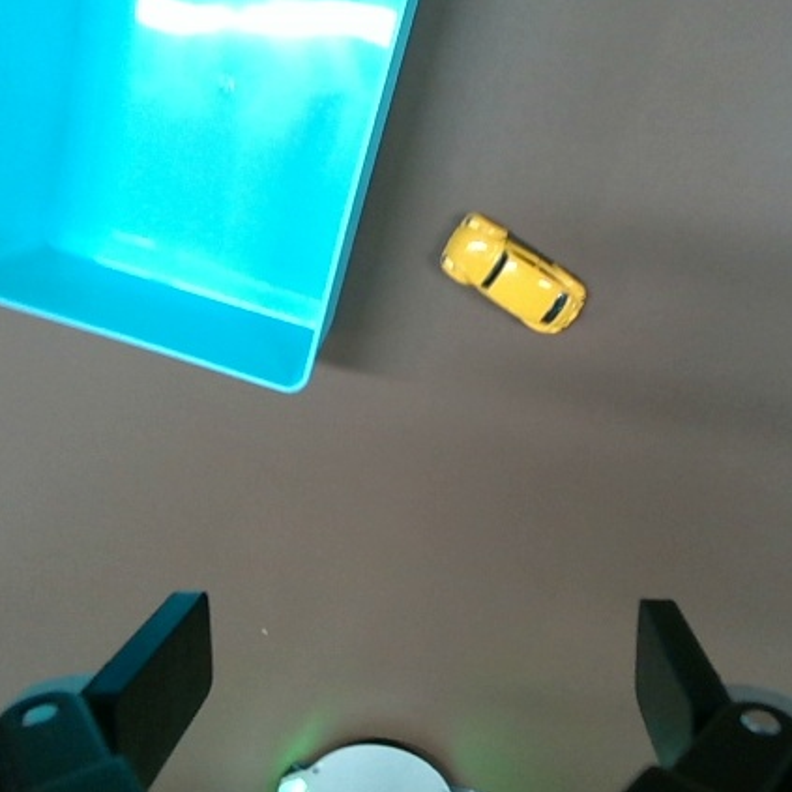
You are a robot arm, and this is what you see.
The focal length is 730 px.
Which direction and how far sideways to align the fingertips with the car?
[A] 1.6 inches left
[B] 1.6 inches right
B

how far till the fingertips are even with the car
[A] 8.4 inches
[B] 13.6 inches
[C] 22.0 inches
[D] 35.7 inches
B

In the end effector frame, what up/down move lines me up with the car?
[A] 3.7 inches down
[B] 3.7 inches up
B

